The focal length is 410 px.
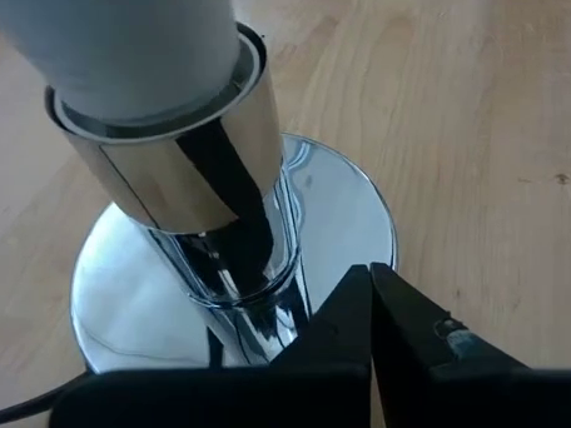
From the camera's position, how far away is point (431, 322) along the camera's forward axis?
7.0 centimetres

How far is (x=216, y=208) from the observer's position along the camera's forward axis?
0.086m

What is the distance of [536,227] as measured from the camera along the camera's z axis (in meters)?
0.151

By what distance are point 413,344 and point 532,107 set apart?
0.579ft

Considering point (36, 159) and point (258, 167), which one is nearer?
point (258, 167)

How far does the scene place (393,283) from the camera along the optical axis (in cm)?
9.0

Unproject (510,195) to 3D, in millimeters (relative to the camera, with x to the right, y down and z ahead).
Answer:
(95, -8, 161)

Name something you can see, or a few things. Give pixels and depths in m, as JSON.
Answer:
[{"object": "chrome collar", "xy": [173, 154], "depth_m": 0.073}]

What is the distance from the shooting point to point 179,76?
0.216 feet

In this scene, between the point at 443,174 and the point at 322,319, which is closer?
the point at 322,319

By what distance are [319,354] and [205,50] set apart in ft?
0.167

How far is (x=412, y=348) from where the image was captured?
0.212ft

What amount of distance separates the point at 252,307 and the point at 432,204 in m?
0.089

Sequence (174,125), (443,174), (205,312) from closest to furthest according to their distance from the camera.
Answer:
1. (174,125)
2. (205,312)
3. (443,174)

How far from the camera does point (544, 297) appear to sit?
0.446 feet

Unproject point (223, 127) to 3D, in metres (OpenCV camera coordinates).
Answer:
(-0.011, -0.015, 0.073)

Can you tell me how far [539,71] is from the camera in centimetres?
20.1

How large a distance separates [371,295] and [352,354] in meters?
0.026
